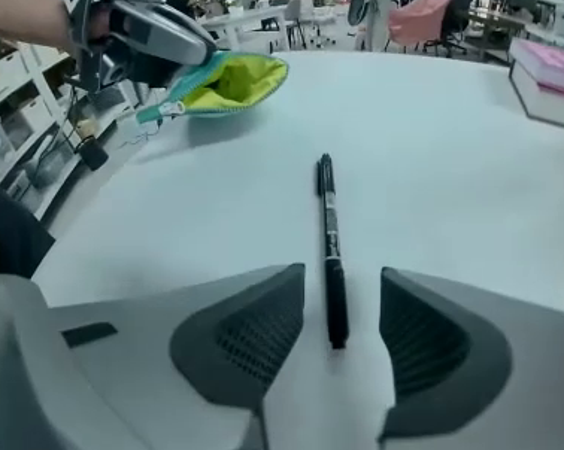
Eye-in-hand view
For the point at x=376, y=347 and the pouch at x=227, y=84, whose distance to the camera is larger? Reply in plain English. The pouch at x=227, y=84, it's more distant.
For the point at x=285, y=33 and the point at x=151, y=264, whose distance to the camera is larger? Reply in plain English. The point at x=285, y=33, it's more distant.
For the point at x=235, y=189 and the pen at x=330, y=252, whose distance to the camera is larger? Reply in plain English. The point at x=235, y=189, it's more distant.
For the point at x=169, y=106 and the point at x=355, y=246, whose distance to the camera is larger? Reply in plain English. The point at x=169, y=106, it's more distant.
quick q: the point at x=464, y=88 under 10 cm from the cam? Write 1 for yes and 0 for no. 0
